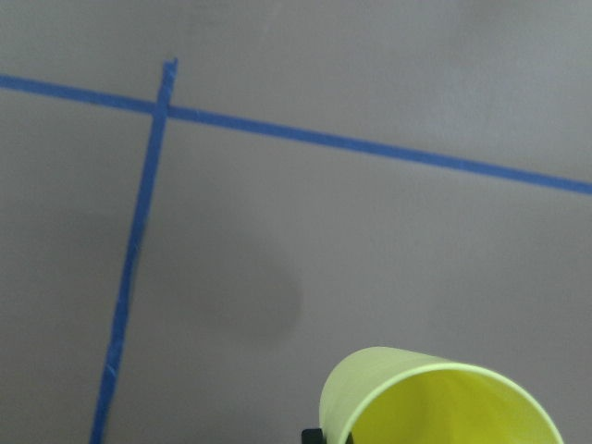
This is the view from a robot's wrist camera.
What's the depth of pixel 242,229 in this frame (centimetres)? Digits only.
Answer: 30.6
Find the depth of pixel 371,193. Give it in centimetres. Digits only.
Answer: 32.3
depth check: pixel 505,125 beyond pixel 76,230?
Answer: Yep.
